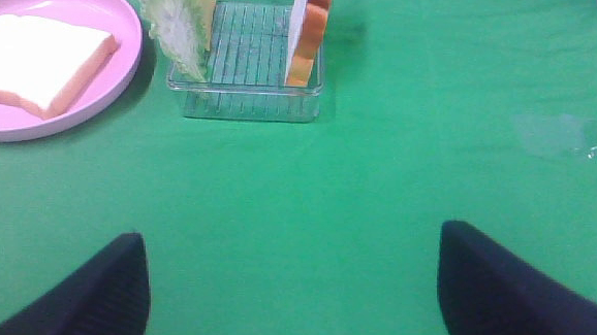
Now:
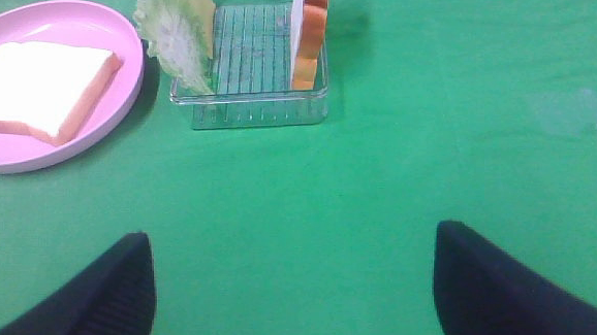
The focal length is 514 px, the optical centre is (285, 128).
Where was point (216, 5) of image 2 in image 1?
[217, 0]
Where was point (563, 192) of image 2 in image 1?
[538, 209]
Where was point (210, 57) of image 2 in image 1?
[207, 49]
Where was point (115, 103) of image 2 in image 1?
[108, 84]
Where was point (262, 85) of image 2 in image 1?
[257, 80]
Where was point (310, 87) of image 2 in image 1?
[304, 85]
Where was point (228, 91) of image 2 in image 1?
[223, 81]
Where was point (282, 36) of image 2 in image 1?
[280, 36]
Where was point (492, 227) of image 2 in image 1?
hidden
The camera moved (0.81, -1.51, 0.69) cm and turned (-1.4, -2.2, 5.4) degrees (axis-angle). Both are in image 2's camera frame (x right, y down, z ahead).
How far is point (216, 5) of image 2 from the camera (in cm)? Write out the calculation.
Match in image 1: (217, 0)
Lens distortion: small
Corrected for the turn = (217, 0) rotated by (1.4, 2.2, -5.4) degrees = (224, -7)
Shift in y = -7 - 5 = -12 px
Pixels from centre = -7 - 128 = -135 px
Depth = (focal length · move down - pixels from centre · move ahead) / shift = (514 · (-1.51) - (-135) · 0.69) / (-12) = (-776.14 - (-93.15)) / (-12) = -682.99 / (-12) = 56.9 cm
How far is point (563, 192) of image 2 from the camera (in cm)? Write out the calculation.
Match in image 1: (538, 209)
Lens distortion: small
Corrected for the turn = (538, 209) rotated by (1.4, 2.2, -5.4) degrees = (568, 172)
Shift in y = 172 - 192 = -20 px
Pixels from centre = 172 - 128 = 44 px
Depth = (focal length · move down - pixels from centre · move ahead) / shift = (514 · (-1.51) - 44 · 0.69) / (-20) = (-776.14 - 30.36) / (-20) = -806.5 / (-20) = 40.3 cm
